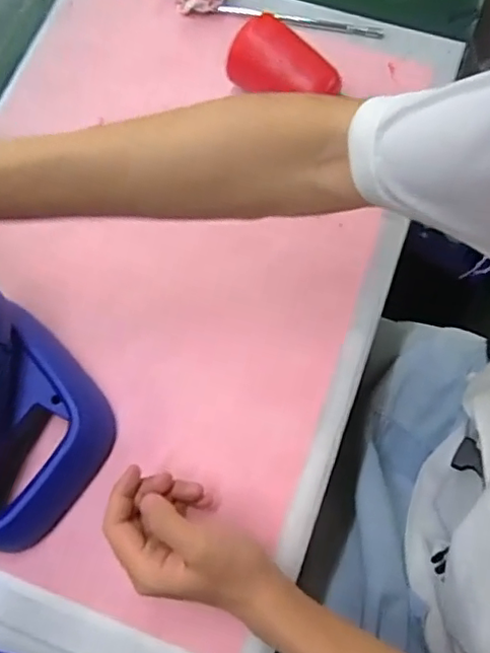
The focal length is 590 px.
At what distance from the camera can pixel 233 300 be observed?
1.632 feet

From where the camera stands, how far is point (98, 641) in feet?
1.41

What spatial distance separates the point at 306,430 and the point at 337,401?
34mm

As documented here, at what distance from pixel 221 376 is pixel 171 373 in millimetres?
41

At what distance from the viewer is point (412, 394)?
612mm

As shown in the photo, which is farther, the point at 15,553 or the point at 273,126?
the point at 15,553

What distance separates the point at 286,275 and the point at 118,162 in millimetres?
199

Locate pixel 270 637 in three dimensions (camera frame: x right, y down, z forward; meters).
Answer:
(0.017, 0.201, 0.389)

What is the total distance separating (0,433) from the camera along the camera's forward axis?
43.9 centimetres

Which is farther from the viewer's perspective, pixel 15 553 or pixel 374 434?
pixel 374 434

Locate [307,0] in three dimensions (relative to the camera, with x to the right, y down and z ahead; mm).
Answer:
(63, -327, 578)

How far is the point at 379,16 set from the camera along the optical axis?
57.6 centimetres

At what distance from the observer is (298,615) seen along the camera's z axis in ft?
1.26

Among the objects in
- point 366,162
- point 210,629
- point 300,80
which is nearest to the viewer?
point 366,162

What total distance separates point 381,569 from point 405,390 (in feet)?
0.57

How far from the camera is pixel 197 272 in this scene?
496mm

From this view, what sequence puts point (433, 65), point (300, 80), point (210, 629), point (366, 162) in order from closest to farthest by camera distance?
1. point (366, 162)
2. point (210, 629)
3. point (300, 80)
4. point (433, 65)

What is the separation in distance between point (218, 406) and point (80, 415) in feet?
0.36

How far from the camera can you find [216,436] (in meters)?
0.48

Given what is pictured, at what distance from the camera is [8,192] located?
33.1cm

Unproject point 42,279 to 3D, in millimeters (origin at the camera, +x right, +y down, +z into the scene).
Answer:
(-168, -40, 487)

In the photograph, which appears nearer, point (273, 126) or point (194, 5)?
point (273, 126)

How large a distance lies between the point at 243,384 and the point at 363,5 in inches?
15.74
